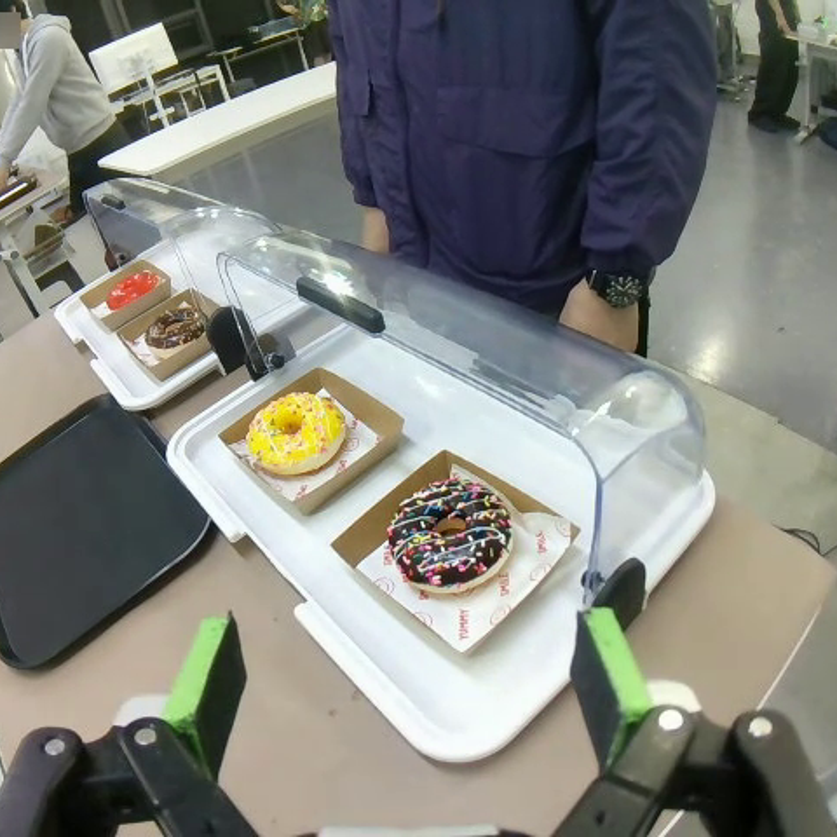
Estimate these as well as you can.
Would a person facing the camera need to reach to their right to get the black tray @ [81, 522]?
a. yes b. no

a

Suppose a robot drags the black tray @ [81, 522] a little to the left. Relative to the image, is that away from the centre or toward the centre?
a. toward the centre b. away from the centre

b

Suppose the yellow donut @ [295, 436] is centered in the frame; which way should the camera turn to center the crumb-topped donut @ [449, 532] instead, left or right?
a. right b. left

a

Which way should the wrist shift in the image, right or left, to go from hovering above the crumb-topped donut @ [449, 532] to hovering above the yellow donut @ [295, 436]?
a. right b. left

b

